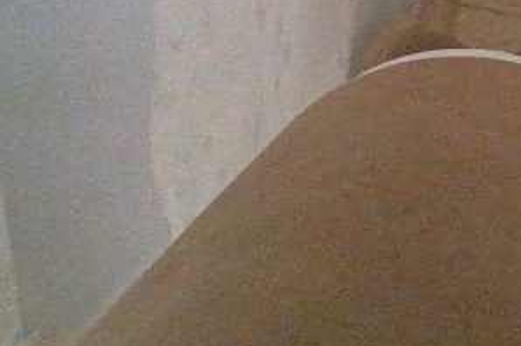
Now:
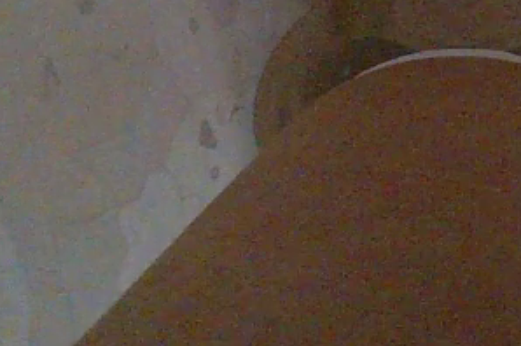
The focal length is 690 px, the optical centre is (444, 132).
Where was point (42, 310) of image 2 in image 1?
[116, 187]
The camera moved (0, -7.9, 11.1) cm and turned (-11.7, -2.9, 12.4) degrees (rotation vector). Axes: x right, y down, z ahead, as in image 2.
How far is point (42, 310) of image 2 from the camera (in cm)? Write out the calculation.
In image 1: (116, 187)
Lens distortion: small
Without the rotation = (116, 187) rotated by (11.7, 2.9, -12.4) degrees = (163, 111)
Parallax in y = 111 - 310 = -199 px
Pixels from centre = 111 - 132 = -21 px
Depth = (focal length * move down - pixels from centre * move ahead) / parallax = (690 * (-7.9) - (-21) * 11.1) / (-199) = (-5451 - (-233.1)) / (-199) = -5217.9 / (-199) = 26.2 cm
